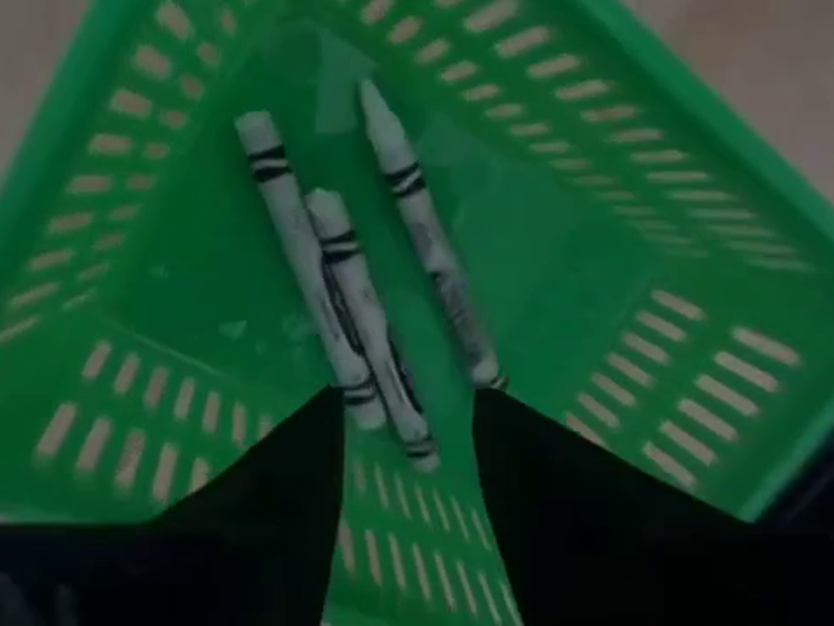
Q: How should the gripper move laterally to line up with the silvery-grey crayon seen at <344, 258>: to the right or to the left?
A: left
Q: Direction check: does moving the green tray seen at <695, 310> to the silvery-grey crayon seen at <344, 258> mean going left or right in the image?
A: left
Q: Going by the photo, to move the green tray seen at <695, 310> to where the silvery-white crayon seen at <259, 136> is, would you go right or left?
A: left
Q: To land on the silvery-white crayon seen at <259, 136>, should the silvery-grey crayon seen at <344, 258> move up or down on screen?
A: up
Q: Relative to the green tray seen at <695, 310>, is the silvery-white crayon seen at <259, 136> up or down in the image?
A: up
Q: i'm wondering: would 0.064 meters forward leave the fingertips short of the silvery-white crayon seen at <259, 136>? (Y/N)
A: N
